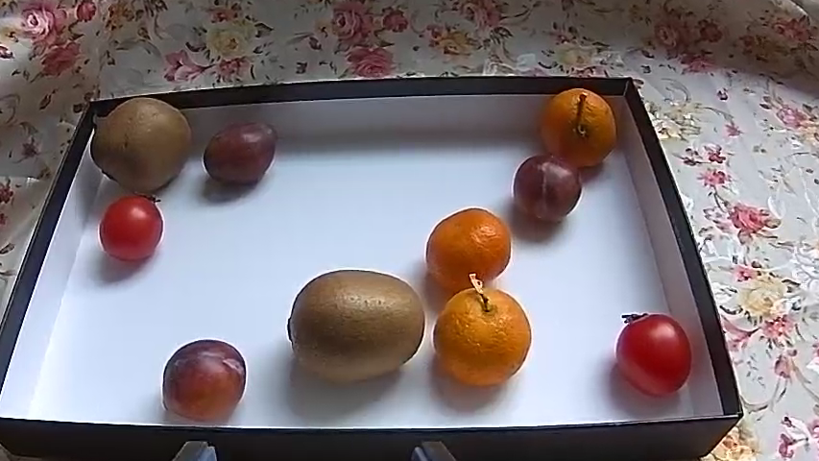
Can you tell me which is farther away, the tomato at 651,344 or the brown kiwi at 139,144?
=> brown kiwi
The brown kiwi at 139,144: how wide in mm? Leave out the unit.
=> 52
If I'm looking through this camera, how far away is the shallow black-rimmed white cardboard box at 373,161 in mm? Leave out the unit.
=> 400
